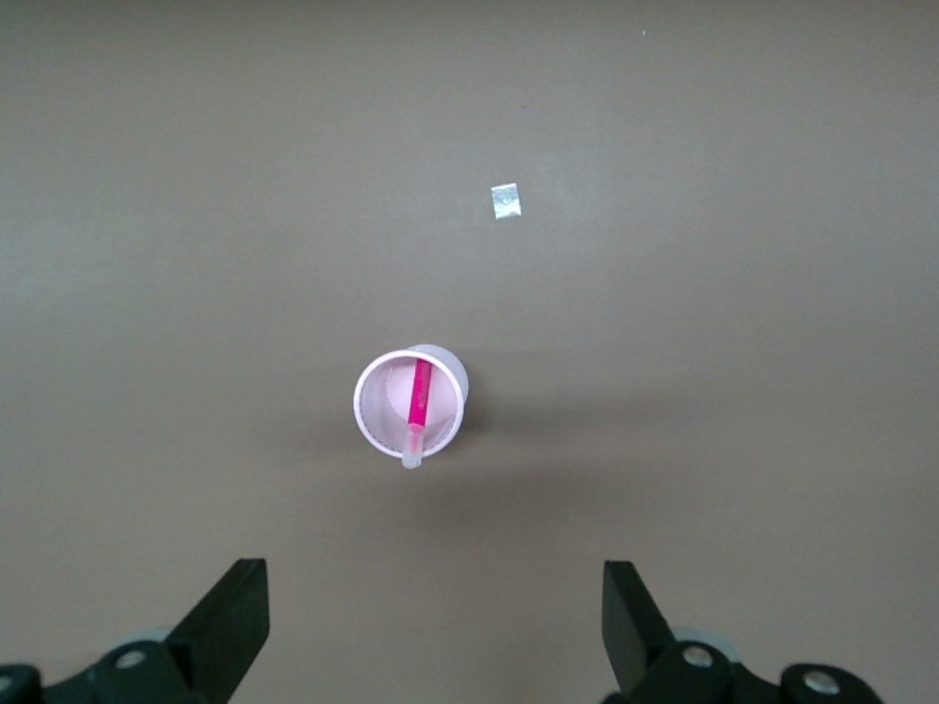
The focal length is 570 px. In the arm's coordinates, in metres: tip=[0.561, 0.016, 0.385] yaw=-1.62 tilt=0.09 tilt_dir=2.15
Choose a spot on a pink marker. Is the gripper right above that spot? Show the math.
Pink marker: at (413, 453)
Where the gripper would land: (492, 366)
Offset right in the image: about -0.060 m
Offset up in the image: about -0.052 m
Image right, in the arm's axes = (cos(yaw), sin(yaw)) = (cos(-1.62), sin(-1.62)) = (-0.049, -0.999)
Image up, in the arm's axes = (-sin(yaw), cos(yaw)) = (0.999, -0.049)
Move = offset right * image right + offset up * image up = -0.060 * (-0.049, -0.999) + (-0.052) * (0.999, -0.049) = (-0.049, 0.062) m
Goal = tip + move = (0.561, 0.016) + (-0.049, 0.062) = (0.512, 0.078) m
Length of the move = sqrt((-0.049)^2 + 0.062^2) = 0.079 m
Lined up (within 0.02 m)? 0.079 >= 0.02, so no
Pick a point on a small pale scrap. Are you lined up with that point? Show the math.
Small pale scrap: at (506, 204)
Where the gripper would land: (492, 366)
Offset right in the image: about 0.016 m
Offset up in the image: about 0.152 m
Image right, in the arm's axes = (cos(yaw), sin(yaw)) = (cos(-1.62), sin(-1.62)) = (-0.049, -0.999)
Image up, in the arm's axes = (-sin(yaw), cos(yaw)) = (0.999, -0.049)
Move = offset right * image right + offset up * image up = 0.016 * (-0.049, -0.999) + 0.152 * (0.999, -0.049) = (0.151, -0.023) m
Goal = tip + move = (0.561, 0.016) + (0.151, -0.023) = (0.712, -0.007) m
Length of the move = sqrt(0.151^2 + (-0.023)^2) = 0.153 m
Lined up (within 0.02 m)? 0.153 >= 0.02, so no
